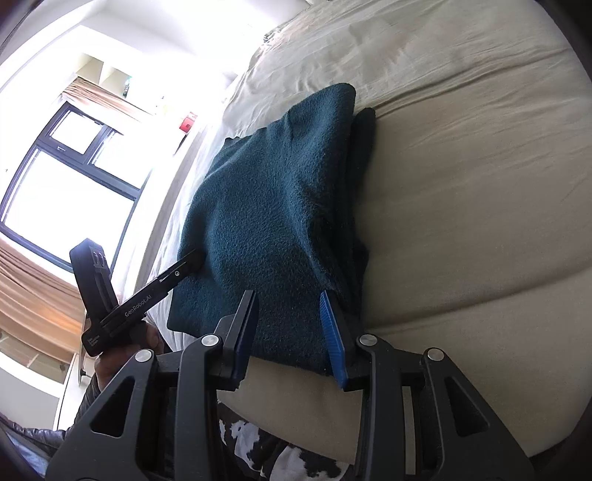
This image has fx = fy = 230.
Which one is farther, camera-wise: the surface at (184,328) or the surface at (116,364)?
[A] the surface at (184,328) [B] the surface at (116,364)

A

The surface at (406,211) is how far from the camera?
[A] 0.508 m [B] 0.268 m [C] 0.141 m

C

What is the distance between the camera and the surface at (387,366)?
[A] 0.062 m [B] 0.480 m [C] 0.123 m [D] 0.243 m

A

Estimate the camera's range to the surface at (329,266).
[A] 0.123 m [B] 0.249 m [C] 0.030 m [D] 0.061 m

A

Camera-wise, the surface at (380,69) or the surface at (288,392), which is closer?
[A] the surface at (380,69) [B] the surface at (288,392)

B

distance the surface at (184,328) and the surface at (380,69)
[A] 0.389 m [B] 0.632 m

A

